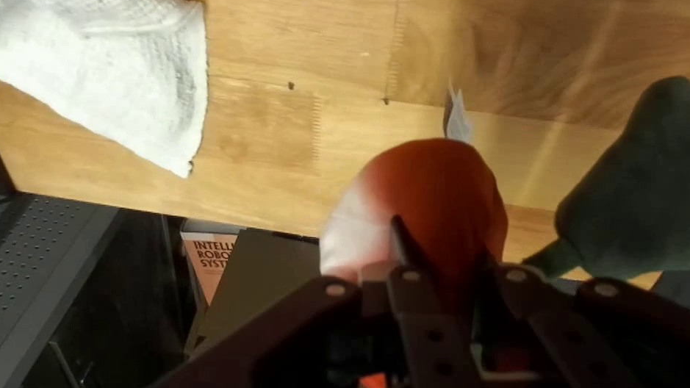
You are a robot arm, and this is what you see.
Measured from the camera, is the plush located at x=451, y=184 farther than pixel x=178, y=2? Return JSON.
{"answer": false}

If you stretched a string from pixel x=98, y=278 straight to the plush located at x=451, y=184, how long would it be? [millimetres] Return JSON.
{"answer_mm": 1215}

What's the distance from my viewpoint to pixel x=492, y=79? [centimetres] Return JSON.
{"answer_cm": 33.8}

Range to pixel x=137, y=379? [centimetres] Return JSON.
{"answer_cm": 156.9}

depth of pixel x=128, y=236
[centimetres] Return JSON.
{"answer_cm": 133.2}

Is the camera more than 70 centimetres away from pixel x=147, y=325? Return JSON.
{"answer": true}

